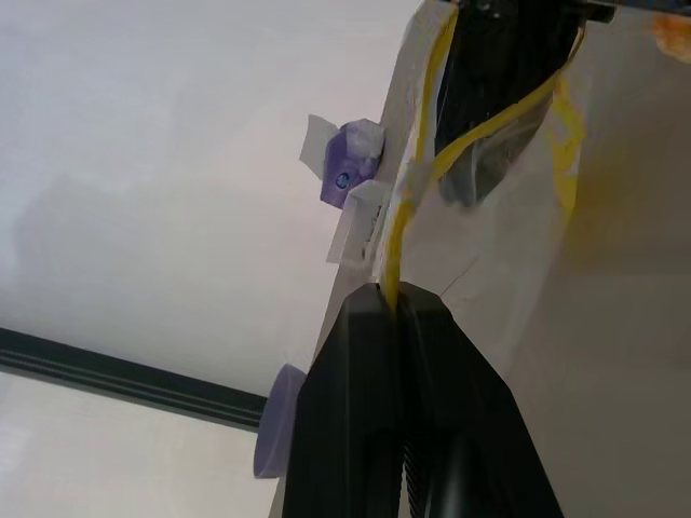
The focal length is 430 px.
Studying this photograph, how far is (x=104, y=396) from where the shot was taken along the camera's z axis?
76.4cm

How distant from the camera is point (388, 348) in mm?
70

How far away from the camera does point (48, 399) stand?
74.9 centimetres

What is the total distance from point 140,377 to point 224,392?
0.166 metres

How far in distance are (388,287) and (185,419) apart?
853mm

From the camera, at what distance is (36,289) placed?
2.509ft

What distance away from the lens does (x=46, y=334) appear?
2.541 ft

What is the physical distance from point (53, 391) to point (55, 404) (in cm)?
2.3

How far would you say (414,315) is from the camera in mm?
73

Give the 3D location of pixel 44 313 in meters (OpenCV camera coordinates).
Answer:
(-0.553, 0.097, 0.771)

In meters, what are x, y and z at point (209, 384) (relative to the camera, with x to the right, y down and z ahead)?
(-0.276, 0.251, 0.859)

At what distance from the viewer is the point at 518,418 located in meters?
0.063

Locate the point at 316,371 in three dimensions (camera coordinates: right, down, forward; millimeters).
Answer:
(-5, 19, 71)

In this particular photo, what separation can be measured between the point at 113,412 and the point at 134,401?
0.153ft

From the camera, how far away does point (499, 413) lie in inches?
2.44

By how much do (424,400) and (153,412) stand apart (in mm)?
864

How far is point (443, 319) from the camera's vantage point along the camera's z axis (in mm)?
73

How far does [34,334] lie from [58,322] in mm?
47
